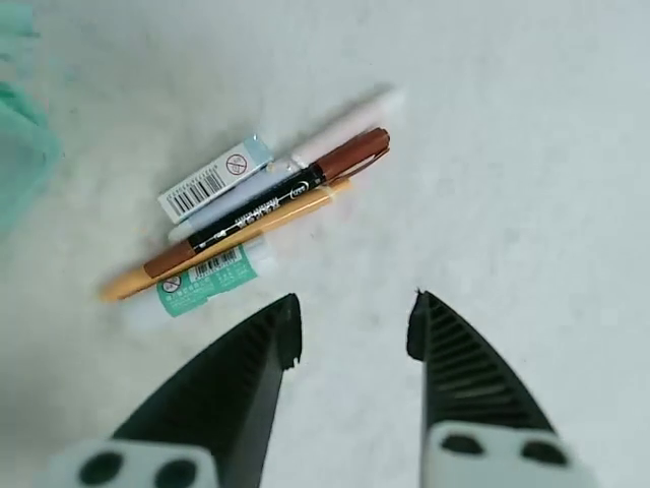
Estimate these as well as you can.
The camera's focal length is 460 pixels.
Prompt: Straight-line distance, the surface at (228, 103) to the surface at (226, 226) (centimetres)? Digits only.
Response: 6.5

Prompt: How far from the camera would you say the surface at (228, 103) is (centimetres)? Digits only.
Response: 24.3

Prompt: What distance separates the surface at (591, 301) from the camera (centimetres)? Digits only.
Response: 26.8

Prompt: Using depth, how far is the surface at (541, 90) from the surface at (511, 215) (centimetres)? Digits only.
Response: 7.0

